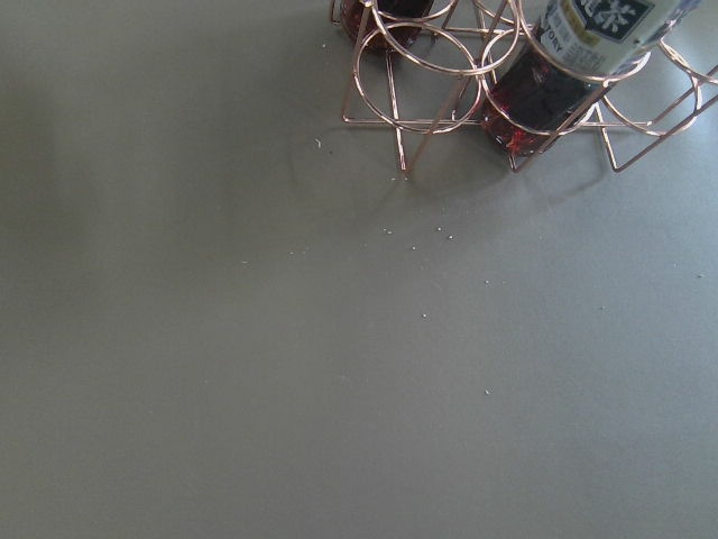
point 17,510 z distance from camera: 0.286 m
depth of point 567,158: 0.421 m
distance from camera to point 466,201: 0.392 m
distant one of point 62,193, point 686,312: point 686,312
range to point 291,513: 0.310 m
